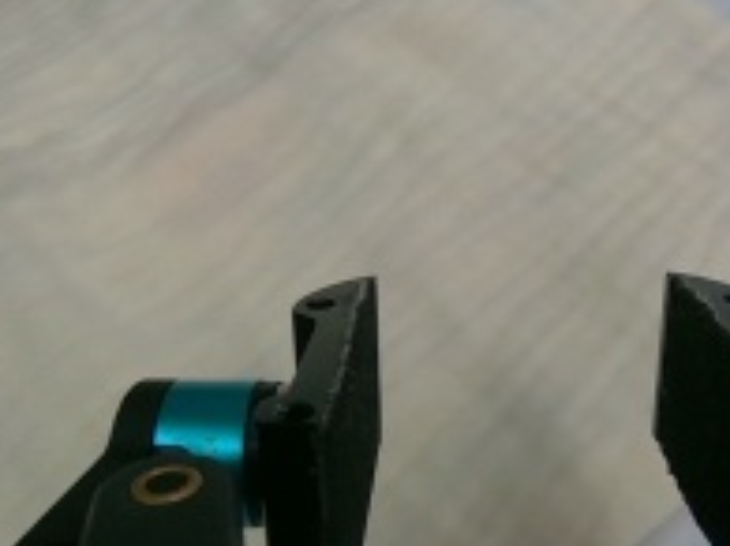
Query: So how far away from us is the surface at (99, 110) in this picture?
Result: approximately 0.220 meters
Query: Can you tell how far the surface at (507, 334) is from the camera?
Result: approximately 0.161 meters
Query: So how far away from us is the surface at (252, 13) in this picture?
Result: approximately 0.230 meters
